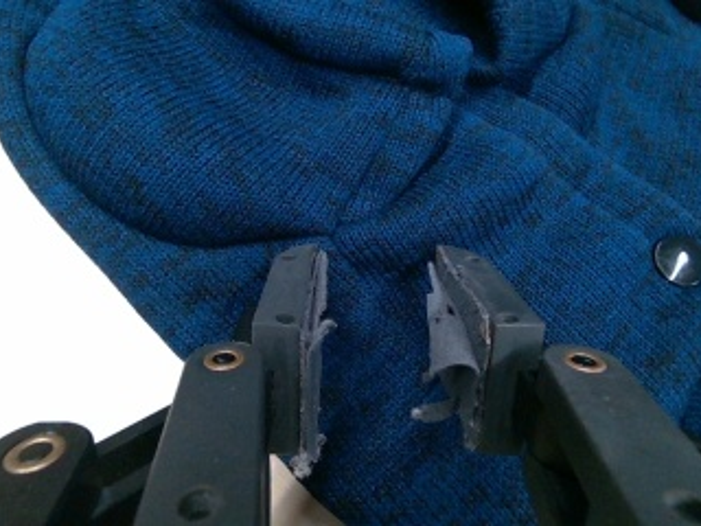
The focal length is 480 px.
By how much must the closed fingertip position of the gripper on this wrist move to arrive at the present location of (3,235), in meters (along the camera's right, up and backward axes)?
(-0.094, 0.014, -0.002)

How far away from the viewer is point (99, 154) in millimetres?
98

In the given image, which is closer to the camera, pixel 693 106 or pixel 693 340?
pixel 693 340

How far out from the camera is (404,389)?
8.9 cm

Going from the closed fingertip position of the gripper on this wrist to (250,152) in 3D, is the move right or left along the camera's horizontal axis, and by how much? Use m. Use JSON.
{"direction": "left", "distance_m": 0.027}

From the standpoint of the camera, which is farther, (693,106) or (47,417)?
(693,106)

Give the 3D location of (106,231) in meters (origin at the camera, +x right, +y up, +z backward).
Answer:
(-0.051, 0.007, -0.097)

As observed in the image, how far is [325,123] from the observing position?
10.2 cm

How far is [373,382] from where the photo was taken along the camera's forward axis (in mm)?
90

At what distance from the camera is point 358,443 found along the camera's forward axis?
8.5 centimetres

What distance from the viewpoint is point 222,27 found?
0.11m

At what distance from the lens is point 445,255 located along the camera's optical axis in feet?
0.30

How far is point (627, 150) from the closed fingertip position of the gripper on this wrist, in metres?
0.07

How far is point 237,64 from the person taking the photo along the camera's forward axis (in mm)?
108

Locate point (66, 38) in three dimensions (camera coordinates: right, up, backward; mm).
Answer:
(-64, 51, -105)

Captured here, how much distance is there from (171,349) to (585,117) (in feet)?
0.36

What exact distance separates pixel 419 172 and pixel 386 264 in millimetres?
21

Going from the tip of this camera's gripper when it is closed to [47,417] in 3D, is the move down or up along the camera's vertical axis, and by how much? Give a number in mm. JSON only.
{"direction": "down", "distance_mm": 26}

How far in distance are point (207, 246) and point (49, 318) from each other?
0.153ft

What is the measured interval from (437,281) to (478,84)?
0.06 meters

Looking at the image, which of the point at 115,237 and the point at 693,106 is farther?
the point at 693,106

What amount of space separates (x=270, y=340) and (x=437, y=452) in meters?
0.04

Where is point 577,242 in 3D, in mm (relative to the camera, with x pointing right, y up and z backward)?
(46, 4, -97)

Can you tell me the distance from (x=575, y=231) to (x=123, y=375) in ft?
0.34

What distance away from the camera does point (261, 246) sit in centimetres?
9.7
